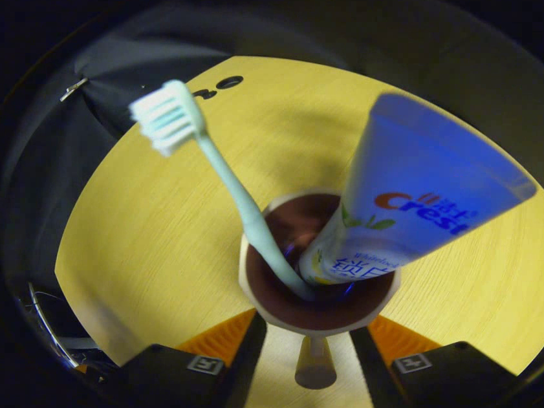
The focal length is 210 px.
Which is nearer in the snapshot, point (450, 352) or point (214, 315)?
point (450, 352)

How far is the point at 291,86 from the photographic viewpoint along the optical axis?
29.9cm

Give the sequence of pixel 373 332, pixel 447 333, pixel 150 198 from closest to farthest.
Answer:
1. pixel 373 332
2. pixel 447 333
3. pixel 150 198

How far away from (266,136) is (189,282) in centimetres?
22.4

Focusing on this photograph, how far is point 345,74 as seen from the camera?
290mm

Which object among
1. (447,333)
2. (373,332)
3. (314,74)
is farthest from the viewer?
(314,74)

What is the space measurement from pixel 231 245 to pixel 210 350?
14.4 centimetres

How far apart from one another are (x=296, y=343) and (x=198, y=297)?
119mm

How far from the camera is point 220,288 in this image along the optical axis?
0.201 meters

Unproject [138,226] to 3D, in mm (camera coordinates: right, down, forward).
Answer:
(-196, 32, 257)

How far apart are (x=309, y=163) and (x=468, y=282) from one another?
0.251 meters

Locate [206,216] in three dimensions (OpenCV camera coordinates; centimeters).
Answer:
(-7.7, 1.6, 23.5)

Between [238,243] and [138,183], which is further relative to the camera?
[138,183]

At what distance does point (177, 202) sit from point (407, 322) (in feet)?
1.025

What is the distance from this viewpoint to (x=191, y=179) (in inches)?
10.32

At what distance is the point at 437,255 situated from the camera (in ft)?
0.533

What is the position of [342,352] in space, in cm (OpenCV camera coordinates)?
(6.3, 16.7, 14.8)

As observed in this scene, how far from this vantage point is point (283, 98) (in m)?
0.288

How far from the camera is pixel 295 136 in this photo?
0.830 feet

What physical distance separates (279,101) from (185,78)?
350 millimetres

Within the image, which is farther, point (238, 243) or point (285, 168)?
point (285, 168)

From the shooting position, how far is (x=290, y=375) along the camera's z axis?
146 millimetres

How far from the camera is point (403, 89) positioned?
0.822 ft
